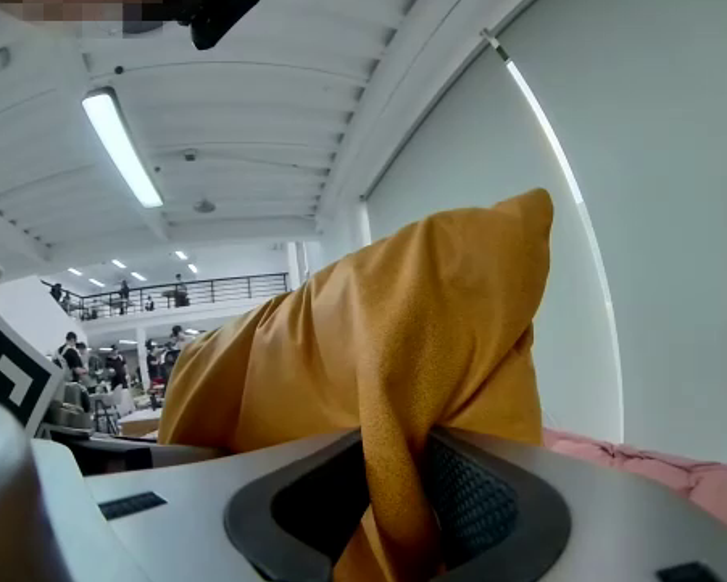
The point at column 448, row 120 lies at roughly 119.2 centimetres from the camera.
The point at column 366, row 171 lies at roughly 193.1 centimetres from the camera.
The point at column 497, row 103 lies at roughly 89.4 centimetres from the camera.
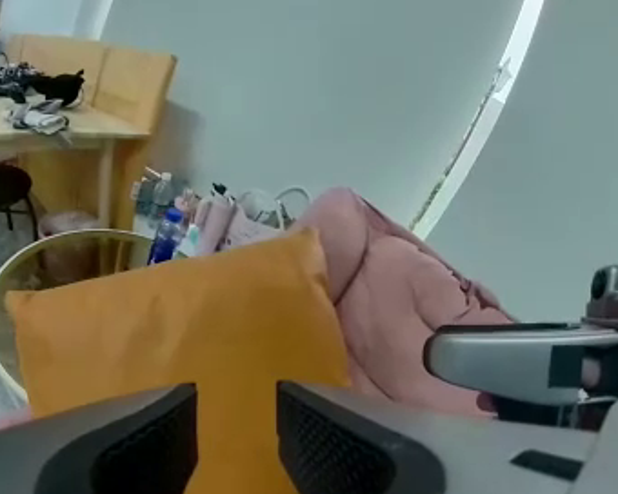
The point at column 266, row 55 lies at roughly 81.7 centimetres from the camera.
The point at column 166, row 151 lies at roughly 102.2 centimetres from the camera.
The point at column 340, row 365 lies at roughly 30.3 centimetres from the camera.
